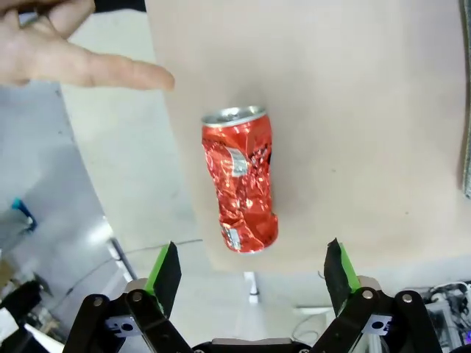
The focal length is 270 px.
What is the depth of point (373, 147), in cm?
21.3
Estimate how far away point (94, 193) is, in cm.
150.9
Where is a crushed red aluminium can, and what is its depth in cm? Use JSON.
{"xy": [236, 132], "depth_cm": 18.4}
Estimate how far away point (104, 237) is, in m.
1.67
